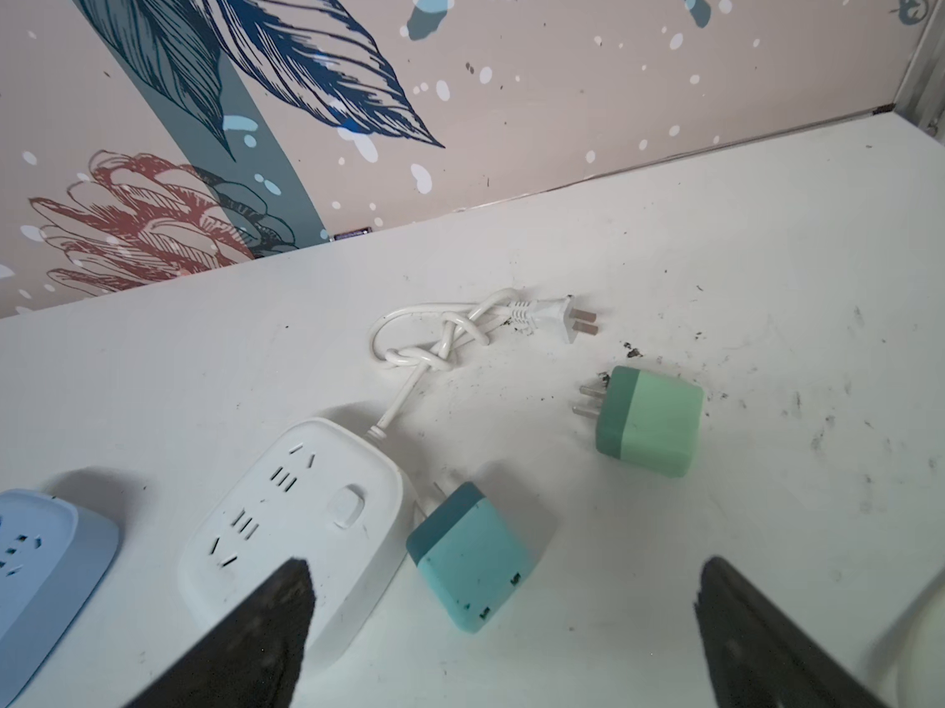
> If the gripper travels 3 cm the way it's pointing, do its fingertips pass the point level with the teal plug at column 468, row 557?
no
> Which should be considered closer to the gripper's fingertips, the white square socket or the green plug at column 646, row 421?
green plug
> Is the offset between the teal plug at column 468, row 557 and the gripper's pointing line larger than 5 cm?
yes
